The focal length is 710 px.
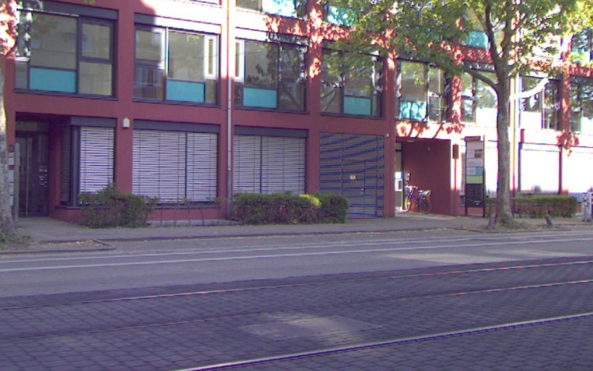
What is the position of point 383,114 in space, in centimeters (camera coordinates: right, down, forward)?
(326, -265, 2843)

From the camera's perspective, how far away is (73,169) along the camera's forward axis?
20606 mm

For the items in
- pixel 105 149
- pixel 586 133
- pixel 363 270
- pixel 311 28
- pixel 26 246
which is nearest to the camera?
pixel 363 270

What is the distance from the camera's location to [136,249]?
45.3ft

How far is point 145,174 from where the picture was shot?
22094 mm

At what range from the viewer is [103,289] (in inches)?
315

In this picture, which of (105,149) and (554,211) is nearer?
(105,149)

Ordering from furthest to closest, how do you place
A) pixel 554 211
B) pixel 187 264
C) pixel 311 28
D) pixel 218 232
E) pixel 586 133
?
pixel 586 133
pixel 554 211
pixel 311 28
pixel 218 232
pixel 187 264

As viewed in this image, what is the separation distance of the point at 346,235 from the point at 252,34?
8865mm

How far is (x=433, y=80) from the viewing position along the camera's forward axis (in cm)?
3620

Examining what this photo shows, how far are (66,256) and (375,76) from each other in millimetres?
18362

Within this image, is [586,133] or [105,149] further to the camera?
[586,133]

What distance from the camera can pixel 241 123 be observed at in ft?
79.1

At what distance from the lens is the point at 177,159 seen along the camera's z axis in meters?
22.8

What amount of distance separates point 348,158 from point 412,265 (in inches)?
641

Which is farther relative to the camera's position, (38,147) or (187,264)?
(38,147)

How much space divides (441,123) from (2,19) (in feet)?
59.7

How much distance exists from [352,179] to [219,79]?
6.86 metres

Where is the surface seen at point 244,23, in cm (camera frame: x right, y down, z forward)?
(-181, -533, 2429)

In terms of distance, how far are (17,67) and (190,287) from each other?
719 inches

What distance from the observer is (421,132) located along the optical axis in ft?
103

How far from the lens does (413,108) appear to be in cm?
2972

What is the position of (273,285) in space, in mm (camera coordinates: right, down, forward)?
(-303, 1166, 8746)
